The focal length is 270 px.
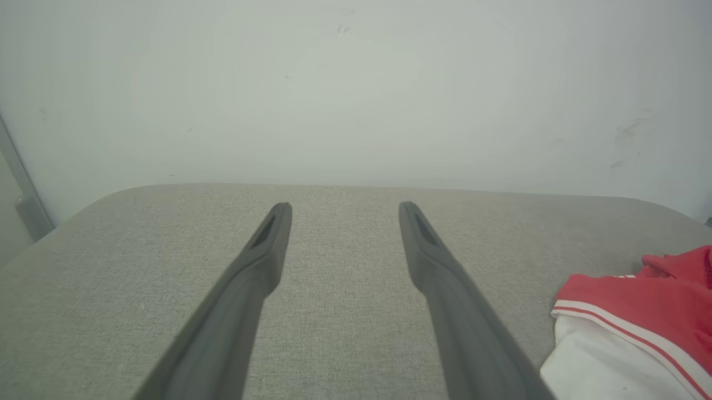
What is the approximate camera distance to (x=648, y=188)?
0.733 meters

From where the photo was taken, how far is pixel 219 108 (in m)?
0.551

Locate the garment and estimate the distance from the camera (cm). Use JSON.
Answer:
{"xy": [640, 316], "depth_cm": 19.8}

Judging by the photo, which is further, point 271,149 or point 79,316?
point 271,149

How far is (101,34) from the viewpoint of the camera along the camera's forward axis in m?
0.473

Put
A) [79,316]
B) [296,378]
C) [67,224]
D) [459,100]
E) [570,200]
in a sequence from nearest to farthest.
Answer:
1. [296,378]
2. [79,316]
3. [67,224]
4. [570,200]
5. [459,100]

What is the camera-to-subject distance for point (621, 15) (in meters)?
0.526

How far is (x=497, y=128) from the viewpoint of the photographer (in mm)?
618

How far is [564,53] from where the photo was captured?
55.4 cm

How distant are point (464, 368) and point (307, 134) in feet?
1.876

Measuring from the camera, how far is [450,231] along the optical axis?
1.189 ft

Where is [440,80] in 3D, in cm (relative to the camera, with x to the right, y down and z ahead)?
(18.0, -22.9, 55.9)

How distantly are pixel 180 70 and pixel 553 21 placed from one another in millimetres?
742

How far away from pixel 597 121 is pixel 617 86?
0.084m

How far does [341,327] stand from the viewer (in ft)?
0.751

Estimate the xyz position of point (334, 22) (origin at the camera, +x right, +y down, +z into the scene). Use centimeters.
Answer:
(-3.5, -31.2, 49.7)

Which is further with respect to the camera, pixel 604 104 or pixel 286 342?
pixel 604 104

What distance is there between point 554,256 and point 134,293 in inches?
18.11
